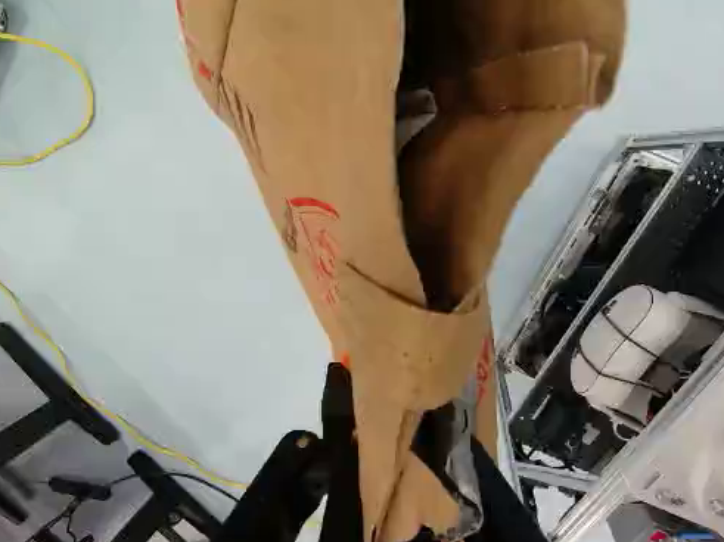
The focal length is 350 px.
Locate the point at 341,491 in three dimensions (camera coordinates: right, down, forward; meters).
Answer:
(-0.006, 0.067, 0.104)

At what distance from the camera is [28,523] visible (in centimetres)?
176.1

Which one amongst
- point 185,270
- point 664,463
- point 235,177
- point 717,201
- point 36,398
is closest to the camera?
point 664,463

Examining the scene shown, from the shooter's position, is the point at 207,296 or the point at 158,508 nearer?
the point at 207,296

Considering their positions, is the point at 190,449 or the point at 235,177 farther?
the point at 190,449

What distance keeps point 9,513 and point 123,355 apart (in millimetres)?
1467

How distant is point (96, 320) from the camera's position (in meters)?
1.167

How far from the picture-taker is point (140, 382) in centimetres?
120.9

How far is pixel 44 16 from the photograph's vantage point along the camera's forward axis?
89.5cm

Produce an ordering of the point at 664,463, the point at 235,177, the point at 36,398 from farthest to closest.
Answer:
the point at 36,398 → the point at 235,177 → the point at 664,463

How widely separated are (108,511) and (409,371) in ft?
6.826

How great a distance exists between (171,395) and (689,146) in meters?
1.431

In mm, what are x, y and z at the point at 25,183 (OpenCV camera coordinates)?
(-975, -254, 1063)

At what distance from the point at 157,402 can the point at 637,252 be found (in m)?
1.412

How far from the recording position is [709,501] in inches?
11.34

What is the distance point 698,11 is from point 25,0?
1.465 metres

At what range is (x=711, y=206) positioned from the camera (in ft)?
1.426

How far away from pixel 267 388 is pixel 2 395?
4.101 ft

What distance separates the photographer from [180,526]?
54.28 inches

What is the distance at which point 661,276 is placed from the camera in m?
0.472

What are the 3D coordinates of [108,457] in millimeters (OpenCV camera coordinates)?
(-1019, 749, 1401)

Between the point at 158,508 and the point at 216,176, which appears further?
the point at 158,508

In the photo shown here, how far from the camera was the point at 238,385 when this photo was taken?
1.110 m
